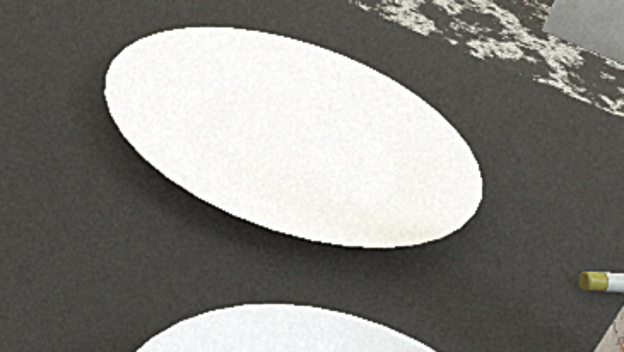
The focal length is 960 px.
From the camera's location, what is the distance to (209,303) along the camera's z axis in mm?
473

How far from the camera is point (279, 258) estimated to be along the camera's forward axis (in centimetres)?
52.1

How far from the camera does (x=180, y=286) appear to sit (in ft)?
1.564

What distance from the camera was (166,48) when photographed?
0.647m

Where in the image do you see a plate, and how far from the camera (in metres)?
(293, 137), 0.628 metres

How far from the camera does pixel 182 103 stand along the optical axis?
24.29 inches

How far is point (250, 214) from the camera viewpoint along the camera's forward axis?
51.3cm

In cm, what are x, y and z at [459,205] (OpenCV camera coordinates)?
(8.9, 1.8, 59.1)

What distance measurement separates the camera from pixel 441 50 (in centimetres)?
84.3

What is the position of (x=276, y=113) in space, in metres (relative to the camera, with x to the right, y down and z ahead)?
(-0.025, -0.042, 0.647)

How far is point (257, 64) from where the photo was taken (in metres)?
0.685
